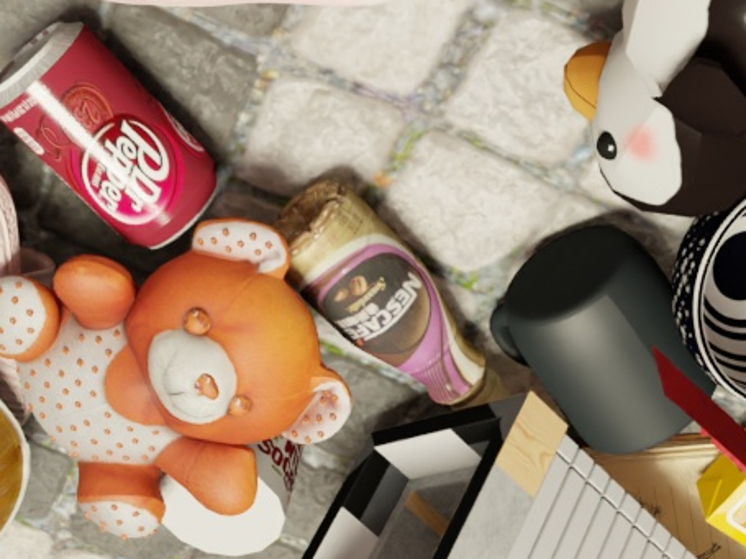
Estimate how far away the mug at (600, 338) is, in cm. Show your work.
Endpoints: (533, 251), (685, 429)
Physical size ≈ 12.5 cm
Size in the image = √((685 − 533)² + (429 − 251)²) = 234 px
Focal length ≈ 1500 px
Depth = focal length × physical size / size in the image = 1500 × 12.5 / 234 = 80.1 cm
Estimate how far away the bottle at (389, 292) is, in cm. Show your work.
Endpoints: (291, 198), (483, 401)
Physical size ≈ 15.2 cm
Size in the image = √((483 − 291)² + (401 − 198)²) = 279 px
Depth = focal length × physical size / size in the image = 1500 × 15.2 / 279 = 81.7 cm
